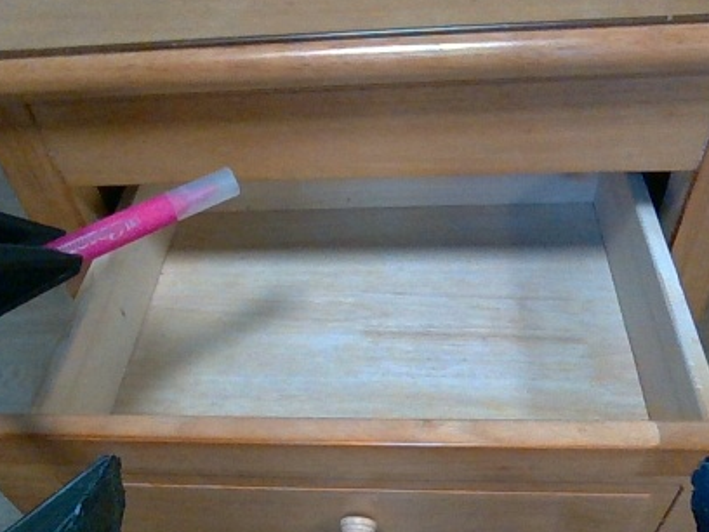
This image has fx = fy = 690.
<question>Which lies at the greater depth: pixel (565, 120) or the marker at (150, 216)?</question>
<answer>Pixel (565, 120), by depth.</answer>
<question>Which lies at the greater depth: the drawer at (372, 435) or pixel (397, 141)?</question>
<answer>Pixel (397, 141), by depth.</answer>
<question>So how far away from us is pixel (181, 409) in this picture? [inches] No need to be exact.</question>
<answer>Maybe 17 inches.</answer>
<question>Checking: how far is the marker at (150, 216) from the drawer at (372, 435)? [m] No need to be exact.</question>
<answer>Close to 0.14 metres.</answer>
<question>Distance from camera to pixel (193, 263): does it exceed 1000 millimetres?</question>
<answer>no</answer>
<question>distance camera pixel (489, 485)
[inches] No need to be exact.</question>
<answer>Pixel (489, 485) sits about 12 inches away.</answer>
